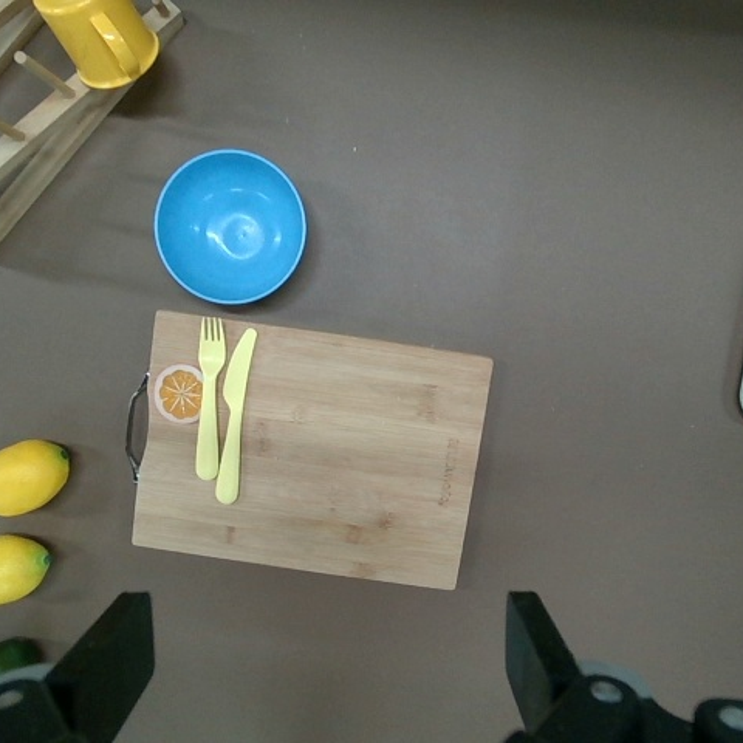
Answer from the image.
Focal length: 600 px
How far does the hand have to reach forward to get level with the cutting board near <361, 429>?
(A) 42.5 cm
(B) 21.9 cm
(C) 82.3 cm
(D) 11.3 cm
A
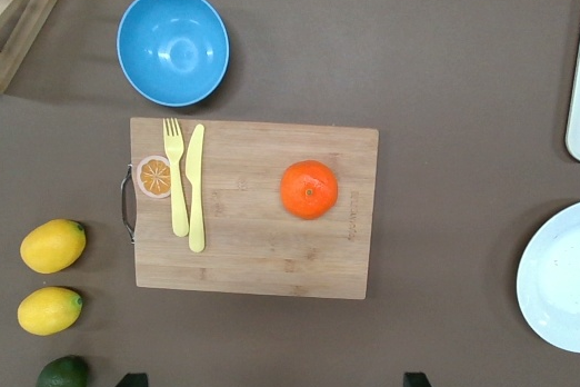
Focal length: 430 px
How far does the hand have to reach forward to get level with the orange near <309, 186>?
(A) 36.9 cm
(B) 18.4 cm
A
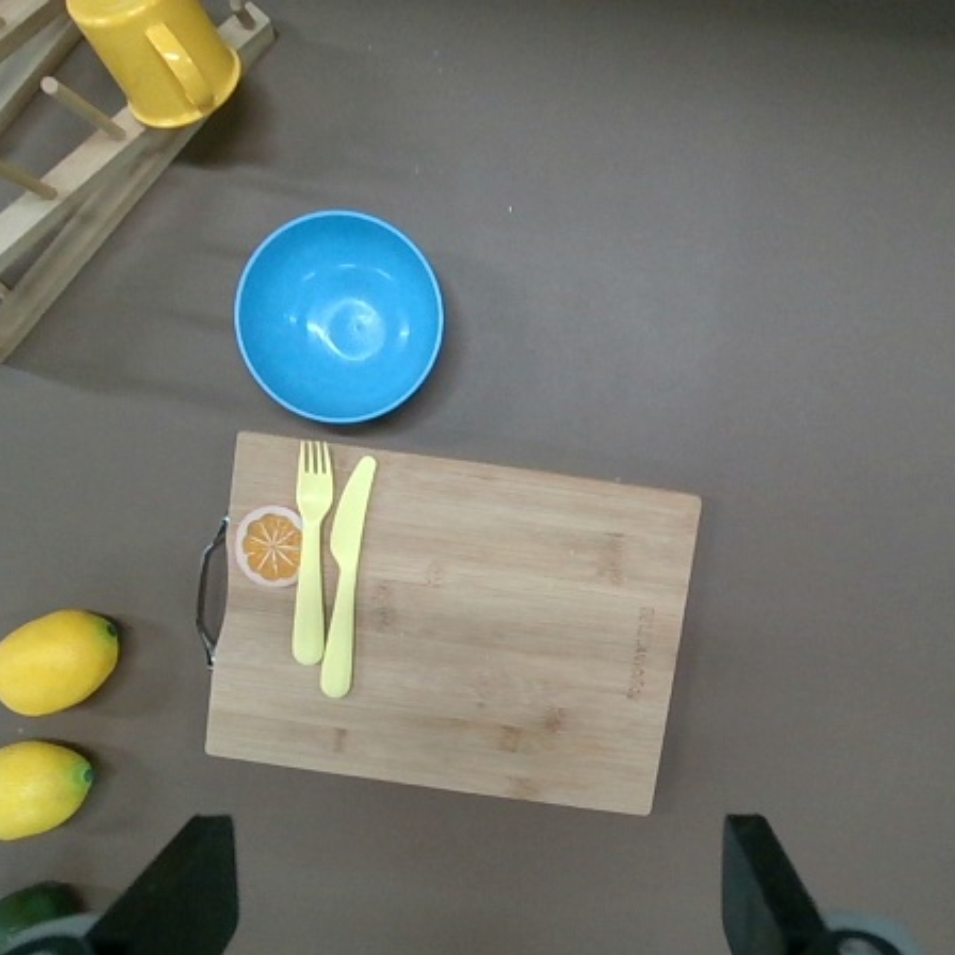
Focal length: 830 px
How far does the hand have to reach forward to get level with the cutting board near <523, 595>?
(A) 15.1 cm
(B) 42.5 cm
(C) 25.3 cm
B
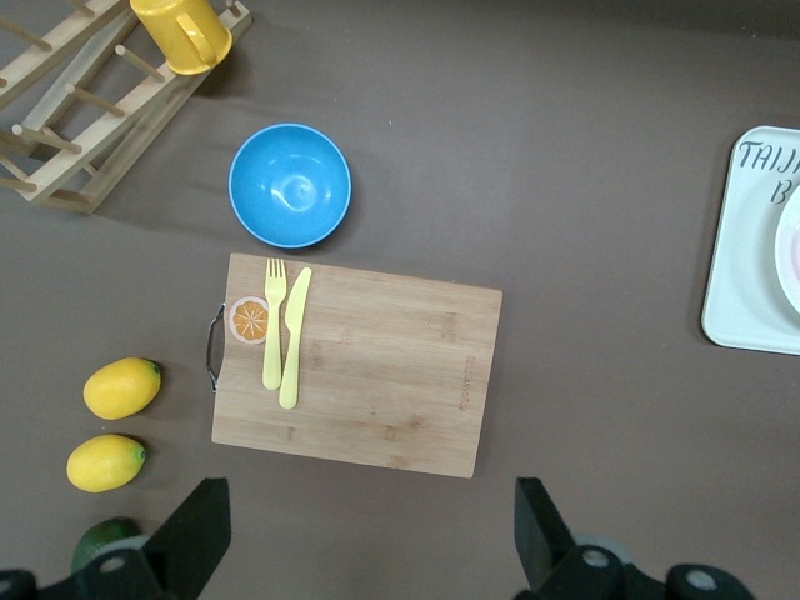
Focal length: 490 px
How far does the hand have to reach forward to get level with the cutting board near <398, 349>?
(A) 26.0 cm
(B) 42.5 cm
B
